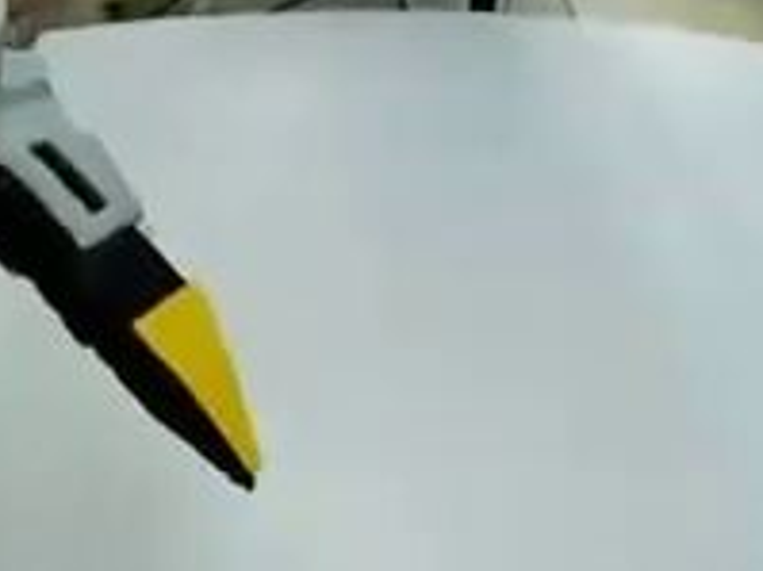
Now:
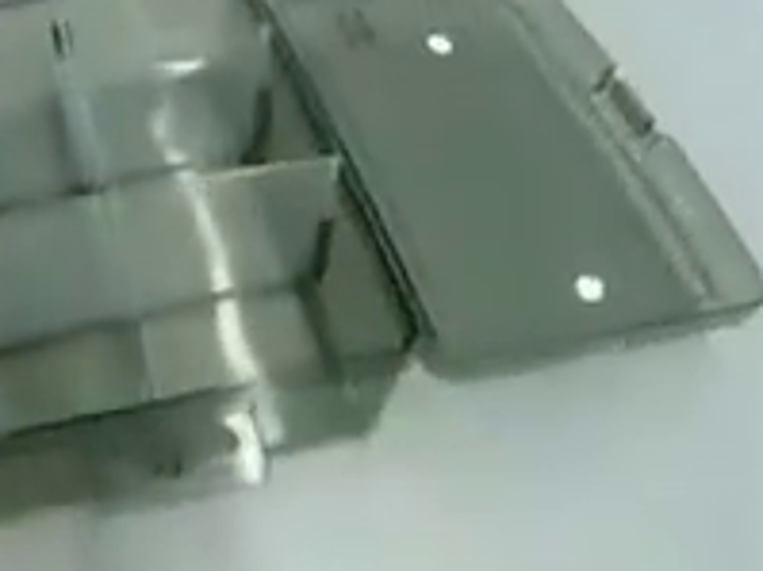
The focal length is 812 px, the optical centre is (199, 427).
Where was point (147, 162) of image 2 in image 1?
out of view
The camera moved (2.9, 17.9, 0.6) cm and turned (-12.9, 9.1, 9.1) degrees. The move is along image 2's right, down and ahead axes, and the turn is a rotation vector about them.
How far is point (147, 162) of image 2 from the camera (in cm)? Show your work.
Match in image 1: out of view, so can't triangulate
Depth by eye ≈ 24.8 cm
